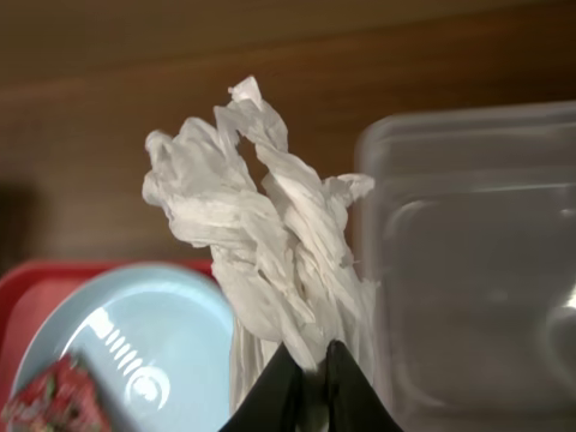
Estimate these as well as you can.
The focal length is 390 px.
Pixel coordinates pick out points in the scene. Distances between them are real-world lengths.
est. distance point (501, 83) to point (333, 244): 29.9 centimeters
point (333, 244) vs point (100, 400) farther: point (100, 400)
point (365, 389) camera depth: 6.7 centimeters
relative depth point (501, 83) wrt point (349, 306): 21.6 centimeters
depth to point (427, 103): 32.2 centimeters
point (399, 310) depth value: 27.7 centimeters
